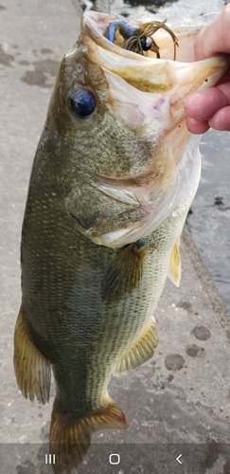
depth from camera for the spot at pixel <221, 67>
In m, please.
around 0.550 m
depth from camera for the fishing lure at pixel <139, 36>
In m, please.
around 0.546 m
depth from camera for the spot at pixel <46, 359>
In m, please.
around 0.703 m
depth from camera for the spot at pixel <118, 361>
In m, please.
around 0.737 m
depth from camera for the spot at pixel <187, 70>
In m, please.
around 0.542 m
